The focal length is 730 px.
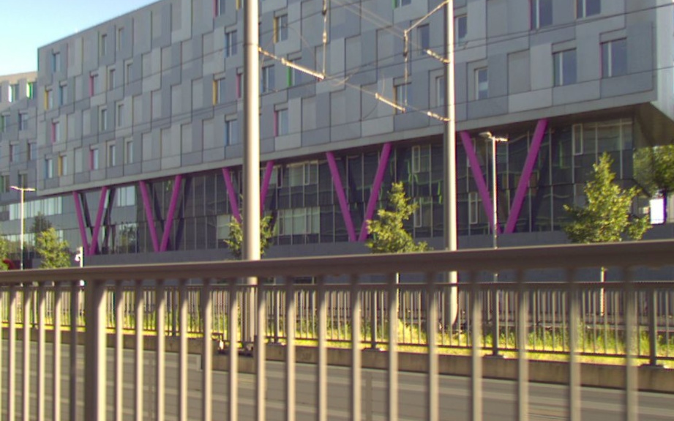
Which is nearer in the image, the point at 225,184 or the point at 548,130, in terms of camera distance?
the point at 548,130

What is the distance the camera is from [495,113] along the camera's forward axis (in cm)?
4882

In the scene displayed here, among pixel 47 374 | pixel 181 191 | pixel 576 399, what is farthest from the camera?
pixel 181 191

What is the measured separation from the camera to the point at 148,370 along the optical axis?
45.4 feet

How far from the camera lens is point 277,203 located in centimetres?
5987

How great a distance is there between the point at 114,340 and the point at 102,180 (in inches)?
2348

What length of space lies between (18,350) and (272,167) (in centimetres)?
4429

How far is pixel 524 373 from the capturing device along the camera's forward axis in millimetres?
9789

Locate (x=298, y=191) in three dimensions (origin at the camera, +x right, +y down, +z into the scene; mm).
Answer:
(-3133, -1468, 58924)

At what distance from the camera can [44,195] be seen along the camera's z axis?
76.5m

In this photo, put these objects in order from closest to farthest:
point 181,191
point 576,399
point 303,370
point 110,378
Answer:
point 576,399
point 303,370
point 110,378
point 181,191

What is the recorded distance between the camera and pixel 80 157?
73.3 meters

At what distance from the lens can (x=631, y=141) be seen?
156 ft

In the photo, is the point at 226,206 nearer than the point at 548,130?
No

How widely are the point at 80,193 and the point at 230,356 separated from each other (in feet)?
214

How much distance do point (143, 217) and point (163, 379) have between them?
184 feet

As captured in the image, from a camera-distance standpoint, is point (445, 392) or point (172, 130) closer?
point (445, 392)

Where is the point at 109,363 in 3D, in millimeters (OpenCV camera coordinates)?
(-4688, 3054, 14440)

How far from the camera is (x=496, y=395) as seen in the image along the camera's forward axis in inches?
394

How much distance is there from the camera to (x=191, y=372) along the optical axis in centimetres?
1323

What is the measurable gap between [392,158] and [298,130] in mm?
7943

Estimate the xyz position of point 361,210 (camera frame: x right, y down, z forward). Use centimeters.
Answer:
(174, 0, 5591)

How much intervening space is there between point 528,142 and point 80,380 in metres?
39.6
